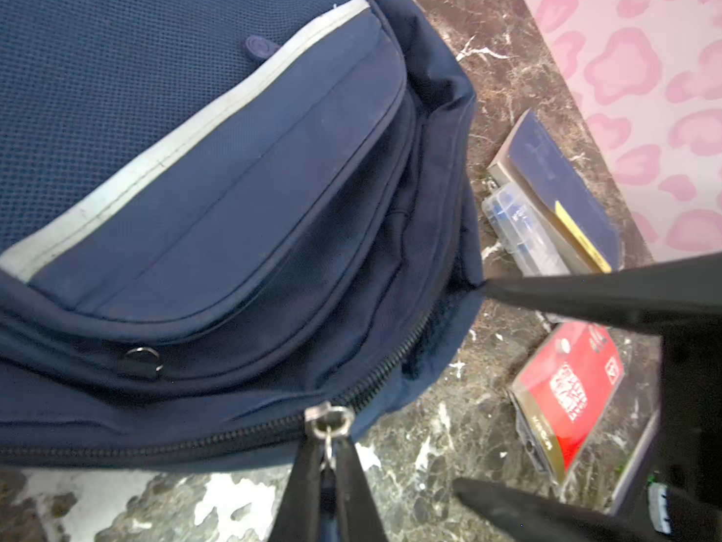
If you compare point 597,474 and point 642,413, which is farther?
point 642,413

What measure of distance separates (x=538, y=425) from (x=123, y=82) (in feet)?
1.070

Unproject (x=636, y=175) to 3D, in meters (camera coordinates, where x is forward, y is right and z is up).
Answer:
(0.537, 0.406, 0.134)

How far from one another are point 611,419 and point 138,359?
403mm

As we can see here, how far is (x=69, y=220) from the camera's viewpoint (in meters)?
0.087

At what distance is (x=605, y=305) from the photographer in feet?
0.343

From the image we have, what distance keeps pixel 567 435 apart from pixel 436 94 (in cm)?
26.6

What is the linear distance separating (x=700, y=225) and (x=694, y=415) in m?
0.530

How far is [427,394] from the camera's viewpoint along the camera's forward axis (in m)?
0.233

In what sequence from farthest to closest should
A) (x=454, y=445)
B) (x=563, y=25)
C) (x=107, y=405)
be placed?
(x=563, y=25) > (x=454, y=445) > (x=107, y=405)

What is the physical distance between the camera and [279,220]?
12.4 centimetres

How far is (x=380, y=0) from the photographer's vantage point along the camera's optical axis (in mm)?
203

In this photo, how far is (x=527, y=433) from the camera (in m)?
0.270

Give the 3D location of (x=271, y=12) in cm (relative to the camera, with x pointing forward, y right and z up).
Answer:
(15.6, -4.5, 11.9)

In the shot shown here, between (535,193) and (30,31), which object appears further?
(535,193)

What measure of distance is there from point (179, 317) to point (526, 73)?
19.78 inches

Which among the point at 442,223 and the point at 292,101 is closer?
the point at 292,101

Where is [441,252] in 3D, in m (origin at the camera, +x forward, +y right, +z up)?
(0.158, 0.036, 0.008)

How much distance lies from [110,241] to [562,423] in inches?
12.97

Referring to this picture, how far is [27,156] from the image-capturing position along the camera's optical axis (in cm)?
8.5

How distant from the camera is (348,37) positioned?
178mm

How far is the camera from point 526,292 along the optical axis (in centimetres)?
11.2

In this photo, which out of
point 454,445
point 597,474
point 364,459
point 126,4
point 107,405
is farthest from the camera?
point 597,474
